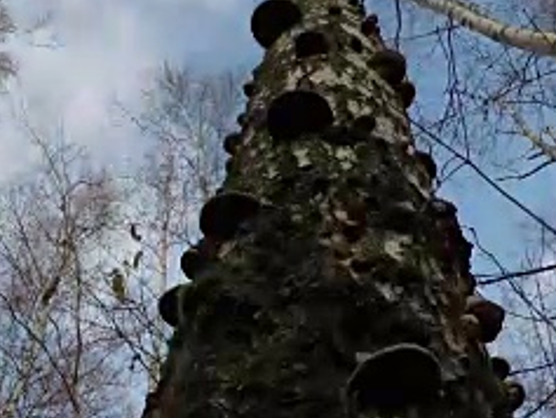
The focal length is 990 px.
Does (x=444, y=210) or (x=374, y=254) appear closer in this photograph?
(x=374, y=254)

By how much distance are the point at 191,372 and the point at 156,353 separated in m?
4.01

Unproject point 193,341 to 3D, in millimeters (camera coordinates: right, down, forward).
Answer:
(-135, 210, 1589)

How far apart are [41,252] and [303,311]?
760cm

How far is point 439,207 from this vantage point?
6.88ft

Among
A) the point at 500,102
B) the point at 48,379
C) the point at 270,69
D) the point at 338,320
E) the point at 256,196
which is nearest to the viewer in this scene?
the point at 338,320

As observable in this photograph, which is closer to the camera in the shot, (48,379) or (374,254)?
(374,254)

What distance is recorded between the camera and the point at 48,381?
284 inches

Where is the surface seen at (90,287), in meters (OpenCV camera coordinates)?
(-1.29, 0.54, 6.78)

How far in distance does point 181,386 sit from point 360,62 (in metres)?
1.46

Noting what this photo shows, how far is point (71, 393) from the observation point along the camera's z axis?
403 cm

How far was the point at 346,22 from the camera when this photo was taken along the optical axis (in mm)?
3030

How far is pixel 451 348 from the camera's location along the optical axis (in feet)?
5.23

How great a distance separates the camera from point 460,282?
1.93 metres

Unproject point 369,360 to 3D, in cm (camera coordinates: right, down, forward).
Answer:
(11, 19, 127)

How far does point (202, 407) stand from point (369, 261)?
1.45 ft

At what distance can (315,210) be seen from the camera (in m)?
1.87

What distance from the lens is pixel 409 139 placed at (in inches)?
95.6

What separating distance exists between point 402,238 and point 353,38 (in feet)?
3.86

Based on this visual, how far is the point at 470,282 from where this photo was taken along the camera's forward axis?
2.04 m

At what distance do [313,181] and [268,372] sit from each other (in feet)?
2.07

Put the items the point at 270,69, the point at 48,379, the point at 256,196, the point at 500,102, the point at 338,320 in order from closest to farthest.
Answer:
the point at 338,320, the point at 256,196, the point at 270,69, the point at 500,102, the point at 48,379

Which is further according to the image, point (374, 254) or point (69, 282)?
point (69, 282)
